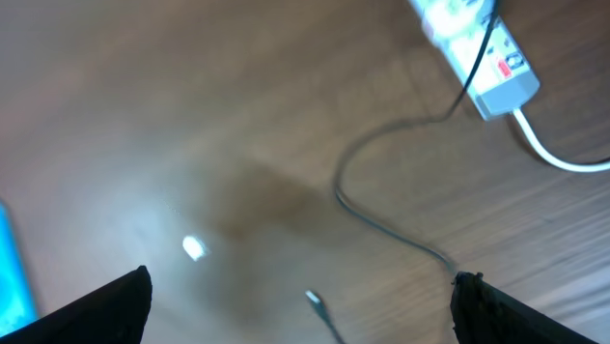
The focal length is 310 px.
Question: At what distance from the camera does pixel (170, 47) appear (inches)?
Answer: approximately 19.7in

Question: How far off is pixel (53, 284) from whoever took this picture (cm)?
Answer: approximately 50.2cm

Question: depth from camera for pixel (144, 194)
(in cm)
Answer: approximately 48.2cm

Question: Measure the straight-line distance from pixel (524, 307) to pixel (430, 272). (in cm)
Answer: approximately 33.8cm

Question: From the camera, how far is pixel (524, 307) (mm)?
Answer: approximately 71mm

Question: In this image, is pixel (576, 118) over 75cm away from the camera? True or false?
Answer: false

